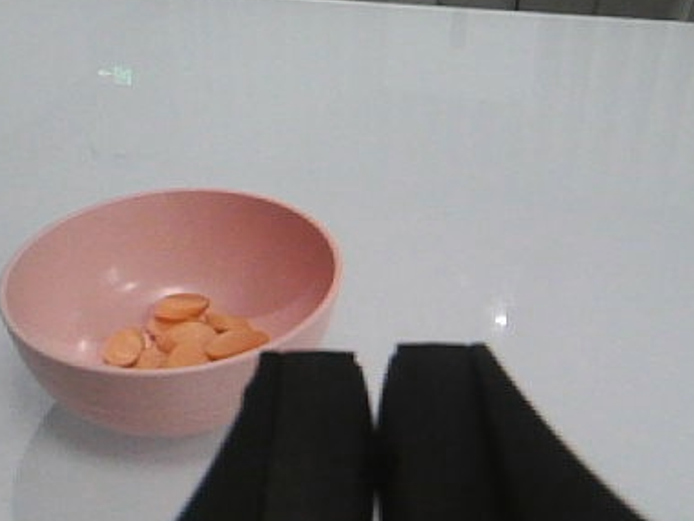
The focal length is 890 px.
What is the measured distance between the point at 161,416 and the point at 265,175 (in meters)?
0.247

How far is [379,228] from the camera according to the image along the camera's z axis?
50.5cm

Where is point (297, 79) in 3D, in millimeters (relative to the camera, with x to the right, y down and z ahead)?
(-39, -143, 695)

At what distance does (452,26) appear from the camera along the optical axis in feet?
2.668

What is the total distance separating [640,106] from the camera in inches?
25.86

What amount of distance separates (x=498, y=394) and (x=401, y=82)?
61.0 cm

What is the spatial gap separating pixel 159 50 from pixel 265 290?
399 mm

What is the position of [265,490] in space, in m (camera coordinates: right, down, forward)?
(-0.008, 0.022, 0.090)

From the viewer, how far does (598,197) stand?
0.539 meters

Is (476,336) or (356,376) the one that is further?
(476,336)

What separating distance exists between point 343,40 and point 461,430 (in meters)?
0.707

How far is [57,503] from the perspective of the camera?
0.339 meters

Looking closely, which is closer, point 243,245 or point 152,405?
point 152,405

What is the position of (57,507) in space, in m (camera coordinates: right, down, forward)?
(-0.104, 0.088, 0.337)

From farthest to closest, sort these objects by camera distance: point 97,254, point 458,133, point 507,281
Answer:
point 458,133 → point 507,281 → point 97,254

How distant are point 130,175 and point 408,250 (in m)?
0.189

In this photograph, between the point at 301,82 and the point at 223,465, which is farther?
the point at 301,82

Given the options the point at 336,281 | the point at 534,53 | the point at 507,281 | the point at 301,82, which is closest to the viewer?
the point at 336,281

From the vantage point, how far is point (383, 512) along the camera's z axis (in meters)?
0.097

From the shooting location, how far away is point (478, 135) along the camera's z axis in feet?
2.003

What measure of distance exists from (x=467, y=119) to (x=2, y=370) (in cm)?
36.4

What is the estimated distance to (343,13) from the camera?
0.841m

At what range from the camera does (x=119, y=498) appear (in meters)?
0.342
